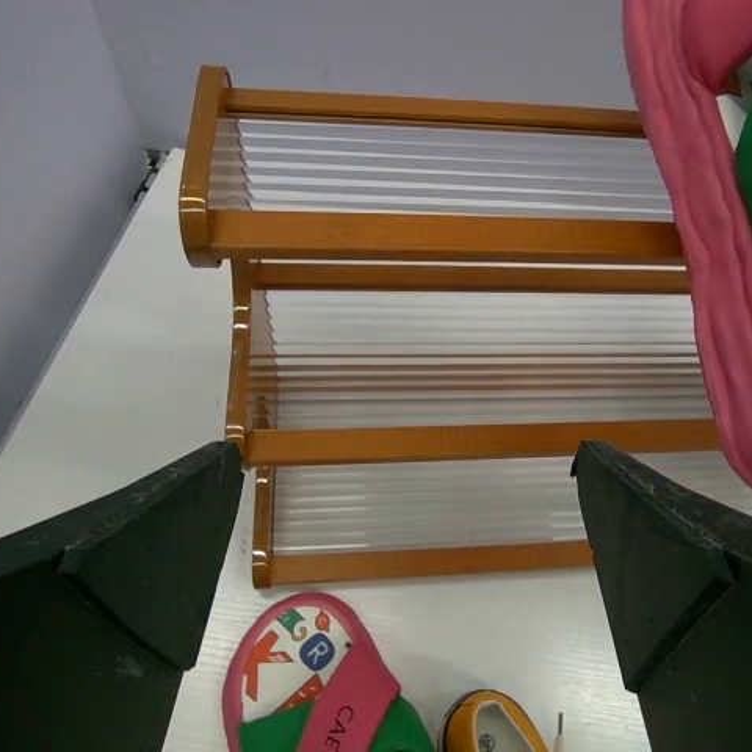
the orange shoe fingertip range	0.312 meters.
